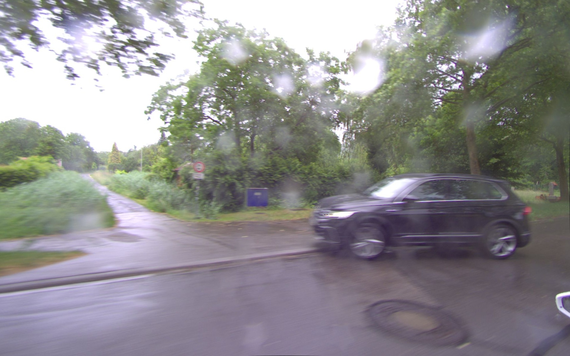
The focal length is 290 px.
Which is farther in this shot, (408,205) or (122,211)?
(122,211)

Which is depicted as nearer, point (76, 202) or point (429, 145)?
point (76, 202)

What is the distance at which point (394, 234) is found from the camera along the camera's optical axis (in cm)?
551

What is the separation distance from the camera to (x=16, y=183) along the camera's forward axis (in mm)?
18880

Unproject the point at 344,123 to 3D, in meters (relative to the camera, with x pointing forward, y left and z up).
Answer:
(27.12, -5.28, 5.09)

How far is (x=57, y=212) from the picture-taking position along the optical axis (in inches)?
495

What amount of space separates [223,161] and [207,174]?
1.27 metres

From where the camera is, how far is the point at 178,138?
1960 cm

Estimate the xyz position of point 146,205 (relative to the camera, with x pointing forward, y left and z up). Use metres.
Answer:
(20.28, 9.75, -1.70)

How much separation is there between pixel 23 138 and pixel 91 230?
288ft

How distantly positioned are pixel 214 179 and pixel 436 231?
48.8 ft

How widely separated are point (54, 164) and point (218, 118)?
71.8ft

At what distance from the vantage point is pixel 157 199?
64.9 ft

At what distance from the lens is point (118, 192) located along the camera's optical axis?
30.0 metres

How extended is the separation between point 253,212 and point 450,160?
84.6 feet

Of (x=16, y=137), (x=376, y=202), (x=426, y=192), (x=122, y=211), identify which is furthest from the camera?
(x=16, y=137)

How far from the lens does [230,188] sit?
60.7 feet

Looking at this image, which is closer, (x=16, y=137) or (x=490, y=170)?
(x=490, y=170)

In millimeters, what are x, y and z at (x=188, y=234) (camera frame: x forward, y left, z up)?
(15989, 5416, -2856)

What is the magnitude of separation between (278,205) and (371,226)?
14.1m

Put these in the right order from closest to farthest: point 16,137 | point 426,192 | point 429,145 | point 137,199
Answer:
point 426,192, point 137,199, point 429,145, point 16,137

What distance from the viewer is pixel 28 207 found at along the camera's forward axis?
13.5m

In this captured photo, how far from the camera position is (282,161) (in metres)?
21.0
